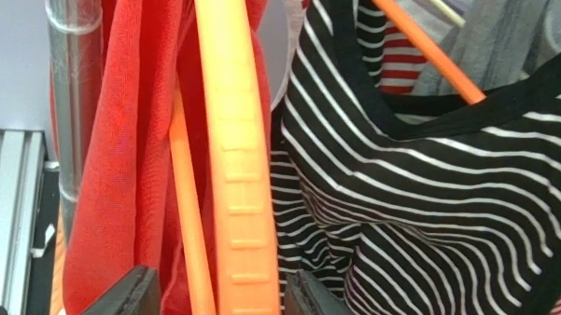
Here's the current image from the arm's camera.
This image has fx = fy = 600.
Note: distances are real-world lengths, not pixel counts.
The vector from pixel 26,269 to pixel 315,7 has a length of forty-two centimetres.
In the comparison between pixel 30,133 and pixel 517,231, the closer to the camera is pixel 517,231.
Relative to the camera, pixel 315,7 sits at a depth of twenty-nine centimetres.
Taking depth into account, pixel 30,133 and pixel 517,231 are fifty-six centimetres apart.
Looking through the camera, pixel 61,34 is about twenty-five centimetres away.
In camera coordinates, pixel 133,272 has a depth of thirteen centimetres.
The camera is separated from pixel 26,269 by fifty-six centimetres.
